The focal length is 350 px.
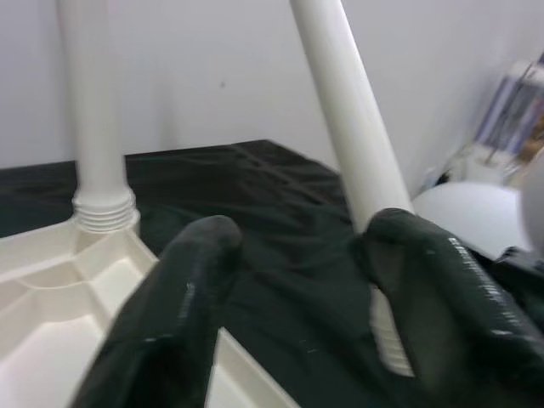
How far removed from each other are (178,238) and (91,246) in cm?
27.6

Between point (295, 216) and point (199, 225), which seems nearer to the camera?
point (199, 225)

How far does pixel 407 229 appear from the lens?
80 mm

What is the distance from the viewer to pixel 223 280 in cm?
7.4

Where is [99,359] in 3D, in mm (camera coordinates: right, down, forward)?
(-31, 28, 61)

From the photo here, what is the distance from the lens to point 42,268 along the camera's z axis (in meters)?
0.291

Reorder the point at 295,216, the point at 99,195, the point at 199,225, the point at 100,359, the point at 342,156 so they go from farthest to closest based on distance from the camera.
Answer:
the point at 295,216, the point at 99,195, the point at 342,156, the point at 199,225, the point at 100,359

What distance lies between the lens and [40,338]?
27.5cm

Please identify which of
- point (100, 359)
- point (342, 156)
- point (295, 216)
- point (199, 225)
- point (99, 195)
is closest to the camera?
point (100, 359)

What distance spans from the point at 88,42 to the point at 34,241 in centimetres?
18.3

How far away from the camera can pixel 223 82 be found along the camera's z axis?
0.605 metres

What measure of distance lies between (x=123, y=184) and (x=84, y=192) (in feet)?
0.110

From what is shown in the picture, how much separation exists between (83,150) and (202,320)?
0.936ft

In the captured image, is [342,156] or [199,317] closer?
[199,317]

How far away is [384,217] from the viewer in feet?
0.300

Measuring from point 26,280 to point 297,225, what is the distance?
1.075ft

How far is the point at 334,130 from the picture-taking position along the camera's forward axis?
0.205 meters

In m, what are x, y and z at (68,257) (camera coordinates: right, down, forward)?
(-0.197, 0.051, 0.330)

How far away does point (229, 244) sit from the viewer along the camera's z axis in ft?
0.270

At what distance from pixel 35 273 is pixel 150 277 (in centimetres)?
27.3

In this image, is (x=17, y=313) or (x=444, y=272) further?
(x=17, y=313)

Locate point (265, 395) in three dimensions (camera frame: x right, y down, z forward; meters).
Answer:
(-0.006, 0.135, 0.243)

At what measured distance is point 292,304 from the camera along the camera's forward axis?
351mm
